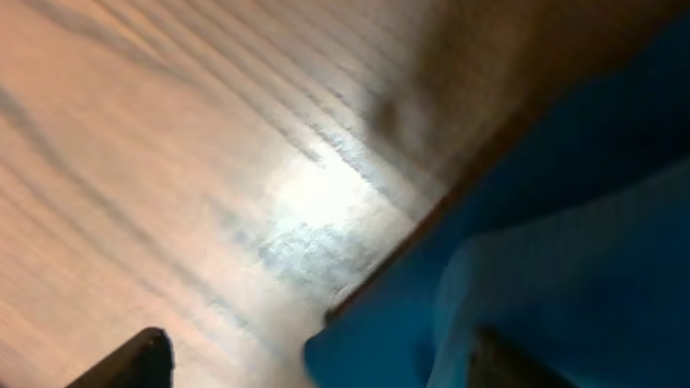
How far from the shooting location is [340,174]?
166 millimetres

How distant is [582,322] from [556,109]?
6.2 centimetres

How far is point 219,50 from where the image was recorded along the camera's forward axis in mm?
163

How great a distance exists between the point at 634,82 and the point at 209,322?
0.549 ft

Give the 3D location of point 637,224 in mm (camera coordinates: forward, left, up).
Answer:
(123, -70, -7)

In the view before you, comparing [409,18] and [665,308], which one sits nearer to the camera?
[665,308]

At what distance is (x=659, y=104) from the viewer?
0.432ft

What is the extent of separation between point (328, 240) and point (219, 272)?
0.156 ft

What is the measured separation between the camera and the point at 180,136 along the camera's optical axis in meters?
0.18

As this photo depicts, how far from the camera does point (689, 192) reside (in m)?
0.12

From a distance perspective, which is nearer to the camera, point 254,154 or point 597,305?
point 597,305

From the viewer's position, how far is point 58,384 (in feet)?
0.76

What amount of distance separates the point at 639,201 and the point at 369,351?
0.10 metres

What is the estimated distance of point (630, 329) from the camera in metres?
0.12

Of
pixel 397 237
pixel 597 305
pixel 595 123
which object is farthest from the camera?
pixel 397 237

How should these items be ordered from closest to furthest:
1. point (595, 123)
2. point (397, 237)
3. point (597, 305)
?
point (597, 305), point (595, 123), point (397, 237)

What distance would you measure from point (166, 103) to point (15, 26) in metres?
0.07

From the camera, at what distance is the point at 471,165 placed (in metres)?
0.16

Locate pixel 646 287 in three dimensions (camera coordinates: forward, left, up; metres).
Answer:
(0.118, -0.069, -0.021)

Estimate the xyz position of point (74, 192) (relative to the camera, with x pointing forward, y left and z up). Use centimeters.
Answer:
(19.5, 11.2, 0.1)

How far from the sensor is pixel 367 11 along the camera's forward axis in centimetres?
14.9

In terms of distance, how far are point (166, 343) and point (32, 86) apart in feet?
0.47

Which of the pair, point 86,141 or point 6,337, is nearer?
point 86,141
